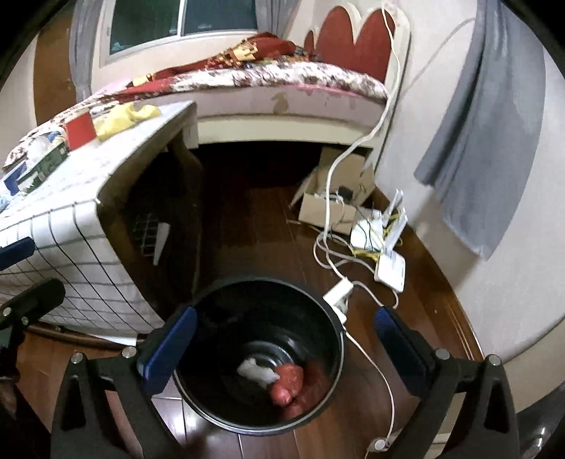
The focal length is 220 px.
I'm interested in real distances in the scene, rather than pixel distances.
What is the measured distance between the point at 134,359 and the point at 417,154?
879 mm

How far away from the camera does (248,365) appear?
0.417 meters

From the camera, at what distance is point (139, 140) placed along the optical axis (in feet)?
0.743

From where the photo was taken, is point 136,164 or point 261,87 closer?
point 136,164

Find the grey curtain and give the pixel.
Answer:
(487,141)

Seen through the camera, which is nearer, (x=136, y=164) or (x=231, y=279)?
(x=136, y=164)

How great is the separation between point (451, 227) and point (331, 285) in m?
0.374

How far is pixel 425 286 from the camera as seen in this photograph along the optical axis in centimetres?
63.1

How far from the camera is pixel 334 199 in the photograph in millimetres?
866

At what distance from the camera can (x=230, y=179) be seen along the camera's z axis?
98.1 centimetres

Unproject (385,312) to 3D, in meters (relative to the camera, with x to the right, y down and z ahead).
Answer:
(0.050, 0.034, 0.095)

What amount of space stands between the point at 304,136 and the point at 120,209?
709 millimetres

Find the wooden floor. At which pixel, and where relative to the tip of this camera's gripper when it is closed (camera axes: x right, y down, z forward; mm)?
(268, 226), offset (-62, -99, 649)

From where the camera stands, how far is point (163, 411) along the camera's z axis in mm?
321

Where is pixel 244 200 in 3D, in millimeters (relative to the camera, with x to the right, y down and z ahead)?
(-169, -180, 878)

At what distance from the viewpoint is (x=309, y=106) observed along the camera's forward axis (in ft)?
2.082

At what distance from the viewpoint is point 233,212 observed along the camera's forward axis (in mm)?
814

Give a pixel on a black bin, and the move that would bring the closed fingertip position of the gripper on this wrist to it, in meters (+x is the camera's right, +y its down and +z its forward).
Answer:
(259, 357), offset (-0.058, 0.219, 0.310)

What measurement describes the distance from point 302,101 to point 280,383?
0.805m

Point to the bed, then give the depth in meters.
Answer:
(282,119), 0.660 meters

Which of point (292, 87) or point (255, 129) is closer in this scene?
point (292, 87)
